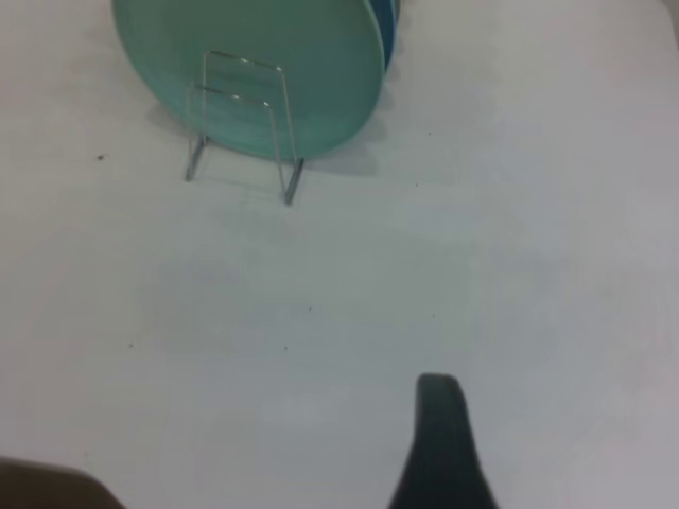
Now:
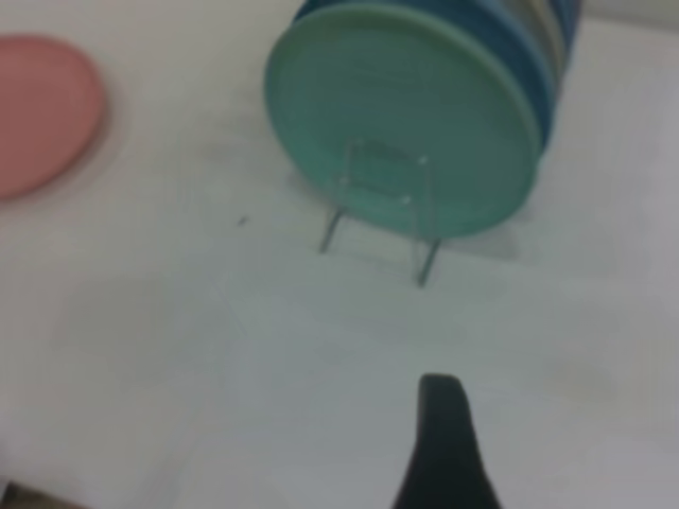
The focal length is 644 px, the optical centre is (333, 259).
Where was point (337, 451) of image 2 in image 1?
[219, 359]
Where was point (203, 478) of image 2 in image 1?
[80, 403]
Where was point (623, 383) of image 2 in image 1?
[477, 269]
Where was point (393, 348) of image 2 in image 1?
[266, 261]
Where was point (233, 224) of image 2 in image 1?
[91, 160]
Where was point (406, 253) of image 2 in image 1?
[272, 176]
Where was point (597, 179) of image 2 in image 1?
[441, 100]
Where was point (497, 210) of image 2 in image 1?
[352, 120]
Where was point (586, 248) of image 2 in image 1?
[436, 159]
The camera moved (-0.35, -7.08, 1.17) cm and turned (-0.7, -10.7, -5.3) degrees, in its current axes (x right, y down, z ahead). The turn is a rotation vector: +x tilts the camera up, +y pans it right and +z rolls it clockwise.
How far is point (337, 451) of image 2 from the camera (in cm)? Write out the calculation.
In image 1: (219, 359)
Lens distortion: small
With the camera's turn undone = (219, 359) rotated by (0.7, 10.7, 5.3) degrees = (332, 344)
Shift in y = 344 - 451 = -107 px
Pixels from centre = 344 - 259 = 85 px
Depth = (focal length × move down - pixels from centre × move ahead) / shift = (644 × (-7.08) - 85 × 1.17) / (-107) = (-4559.52 - 99.45) / (-107) = -4658.97 / (-107) = 43.5 cm
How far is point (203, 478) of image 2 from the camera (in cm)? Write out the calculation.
In image 1: (80, 403)
Lens distortion: small
With the camera's turn undone = (80, 403) rotated by (0.7, 10.7, 5.3) degrees = (200, 370)
Shift in y = 370 - 478 = -108 px
Pixels from centre = 370 - 259 = 111 px
Depth = (focal length × move down - pixels from centre × move ahead) / shift = (644 × (-7.08) - 111 × 1.17) / (-108) = (-4559.52 - 129.87) / (-108) = -4689.39 / (-108) = 43.4 cm
